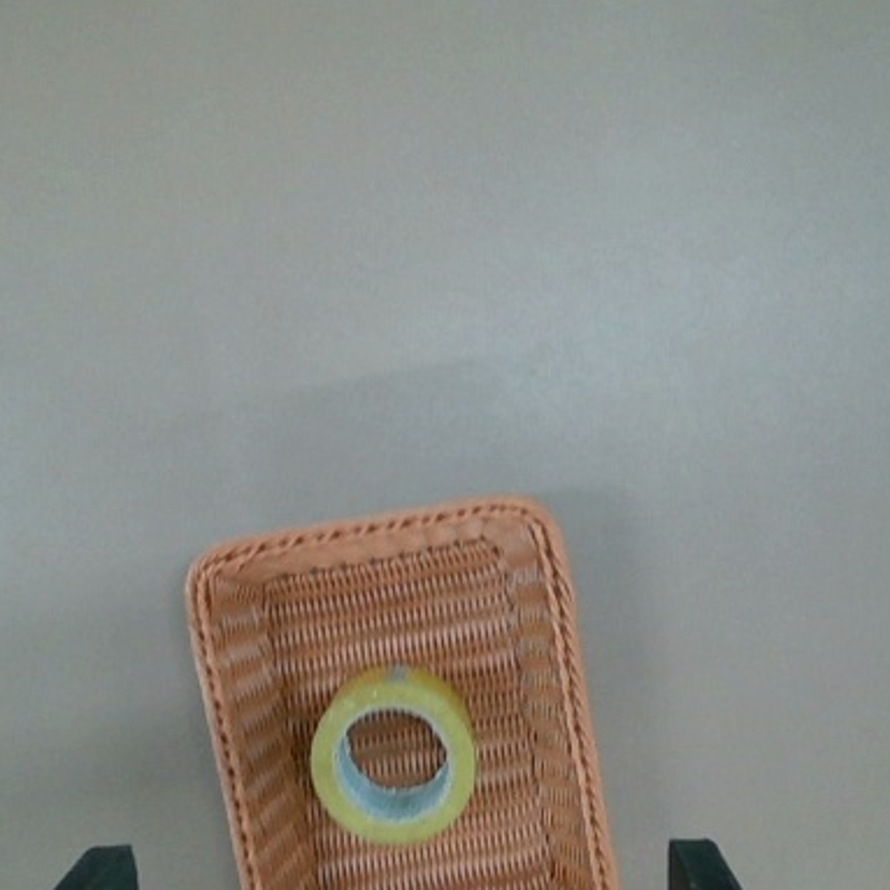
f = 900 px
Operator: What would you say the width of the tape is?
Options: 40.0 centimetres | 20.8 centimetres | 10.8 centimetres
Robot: 10.8 centimetres
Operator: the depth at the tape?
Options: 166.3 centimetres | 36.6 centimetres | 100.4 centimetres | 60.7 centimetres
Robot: 60.7 centimetres
